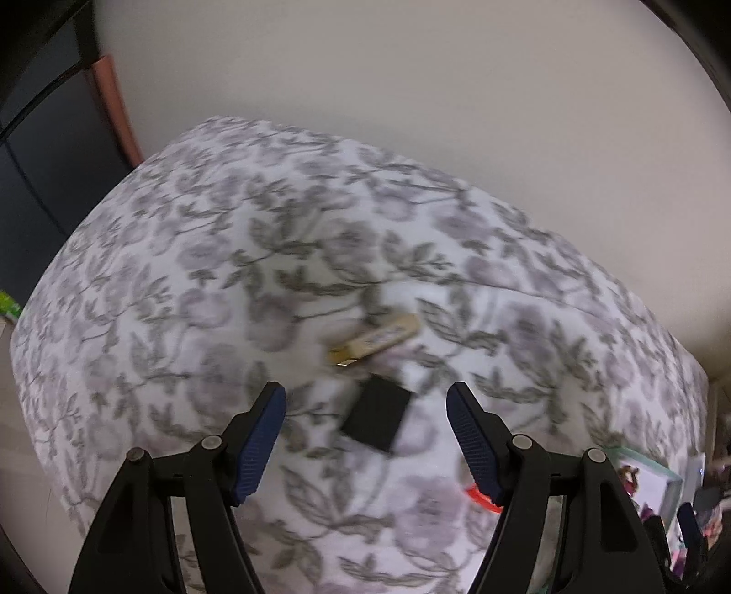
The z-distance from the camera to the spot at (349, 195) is 0.33 meters.
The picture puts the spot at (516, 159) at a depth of 0.30 meters.
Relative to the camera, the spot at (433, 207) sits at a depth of 0.33 meters.
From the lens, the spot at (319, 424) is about 0.21 meters away.
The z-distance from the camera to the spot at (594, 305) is 0.27 meters.
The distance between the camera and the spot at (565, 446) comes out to 0.20 meters.
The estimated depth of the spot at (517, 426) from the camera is 0.21 meters.
